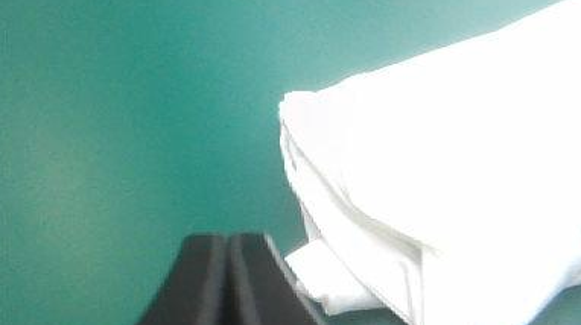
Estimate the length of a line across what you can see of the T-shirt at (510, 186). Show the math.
True span ≈ 16.7 cm
Endpoints: (458, 42), (551, 301)
Span in pixels = √((551 - 458)² + (301 - 42)²) = 275 px
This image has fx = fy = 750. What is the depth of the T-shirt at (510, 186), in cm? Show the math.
Distance = focal length × true span / span in pixels = 750 × 16.7 / 275 = 45.5 cm
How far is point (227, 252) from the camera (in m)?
0.108
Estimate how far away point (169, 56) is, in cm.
56.0
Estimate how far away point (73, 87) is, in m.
0.574
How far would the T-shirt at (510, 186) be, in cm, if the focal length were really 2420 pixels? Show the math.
Distance = focal length × true span / span in pixels = 2420 × 16.7 / 275 = 147.0 cm
